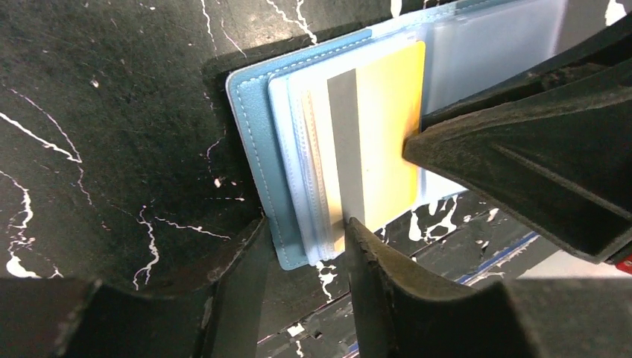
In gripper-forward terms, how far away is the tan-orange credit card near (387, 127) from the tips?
Around 2.5 centimetres to go.
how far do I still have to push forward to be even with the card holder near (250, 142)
About 0.6 centimetres.
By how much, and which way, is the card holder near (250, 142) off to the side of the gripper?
That's 2.0 centimetres to the left.
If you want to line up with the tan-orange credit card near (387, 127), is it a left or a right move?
The tan-orange credit card near (387, 127)? right.
